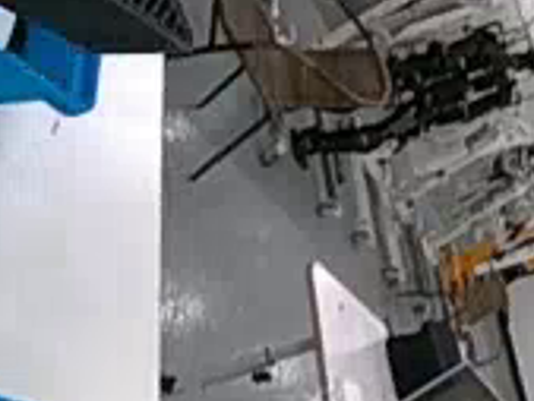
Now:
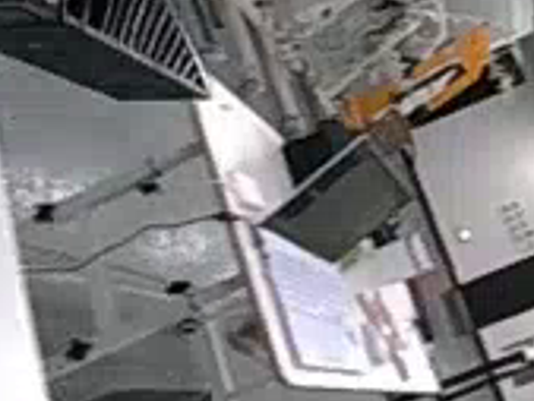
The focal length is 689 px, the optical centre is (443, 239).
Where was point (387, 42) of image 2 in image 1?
[495, 202]
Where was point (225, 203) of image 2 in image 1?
out of view
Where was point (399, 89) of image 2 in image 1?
[501, 249]
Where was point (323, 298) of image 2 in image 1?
out of view
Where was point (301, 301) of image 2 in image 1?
out of view
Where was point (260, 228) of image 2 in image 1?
out of view
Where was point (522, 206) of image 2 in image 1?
out of view
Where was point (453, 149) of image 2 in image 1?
out of view
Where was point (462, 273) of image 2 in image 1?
out of view
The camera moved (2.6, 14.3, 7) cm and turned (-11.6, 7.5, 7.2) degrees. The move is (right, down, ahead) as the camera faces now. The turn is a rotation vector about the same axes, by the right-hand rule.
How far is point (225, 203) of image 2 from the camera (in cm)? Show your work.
Match in image 1: out of view, so can't triangulate
Estimated depth ≈ 105.0 cm
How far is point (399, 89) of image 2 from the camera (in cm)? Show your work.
Match in image 1: (501, 249)
Lens distortion: small
Without the rotation = (501, 249) rotated by (11.6, -7.5, -7.2) degrees = (403, 106)
Shift in y = 106 − 89 = 17 px
Pixels from centre = 106 − 239 = -133 px
Depth = (focal length × move down − pixels from centre × move ahead) / shift = (689 × 14.3 − (-133) × 7) / 17 = (9852.7 − (-931)) / 17 = 10783.7 / 17 = 634.3 cm
